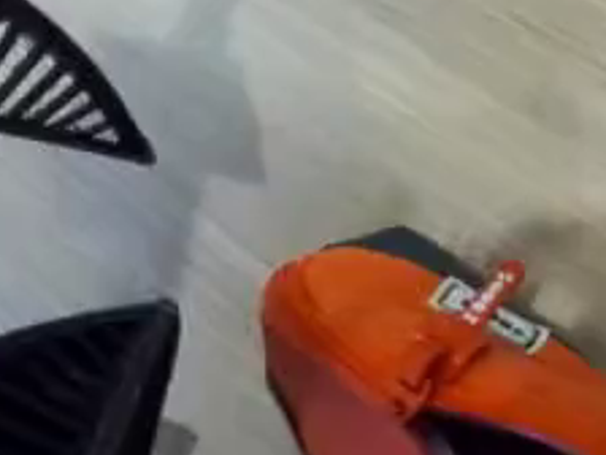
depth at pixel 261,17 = 38 centimeters.
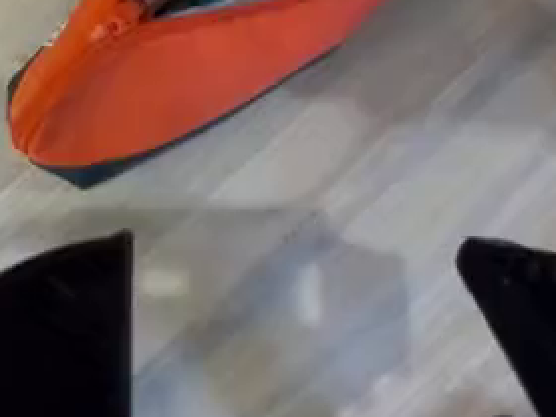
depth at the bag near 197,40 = 34 centimeters.
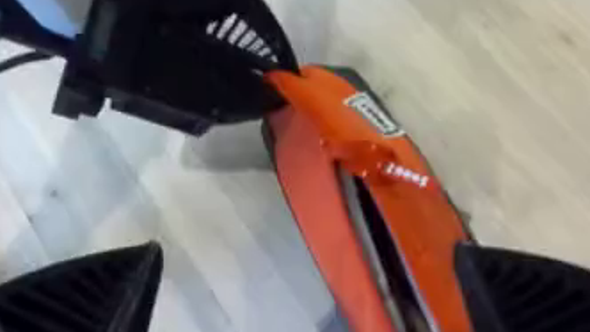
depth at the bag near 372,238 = 34 centimeters.
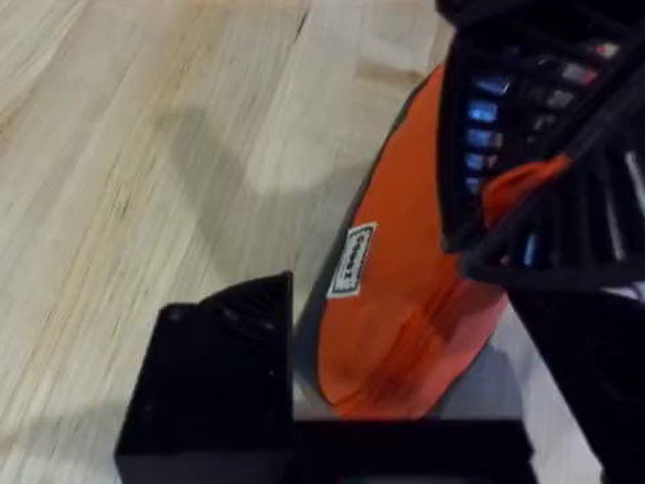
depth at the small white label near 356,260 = 22 centimeters.
